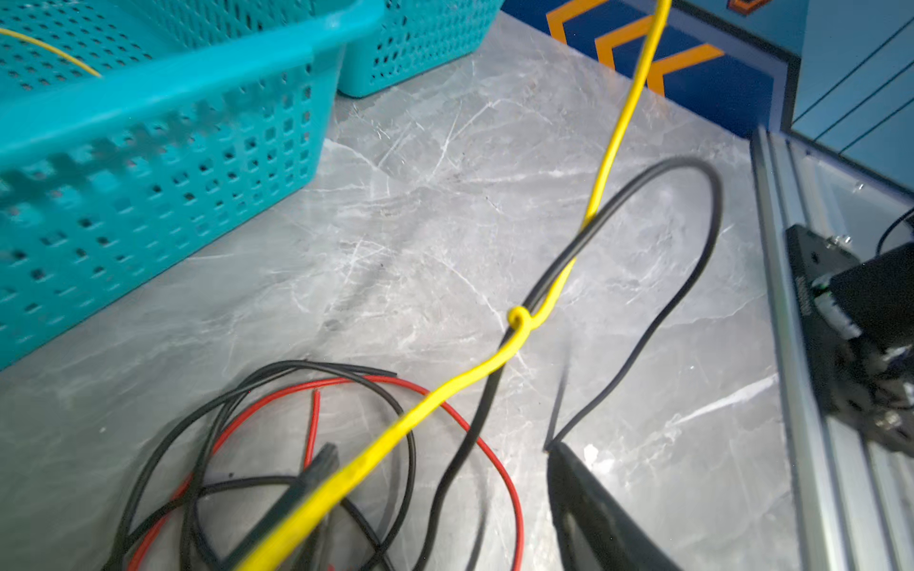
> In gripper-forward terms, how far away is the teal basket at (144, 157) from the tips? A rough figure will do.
0.05 m.
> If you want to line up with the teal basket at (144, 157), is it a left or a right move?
Left.
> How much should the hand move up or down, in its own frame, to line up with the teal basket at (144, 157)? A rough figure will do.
0.07 m up.
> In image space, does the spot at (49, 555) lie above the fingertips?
No.
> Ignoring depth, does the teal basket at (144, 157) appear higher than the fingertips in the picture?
Yes.
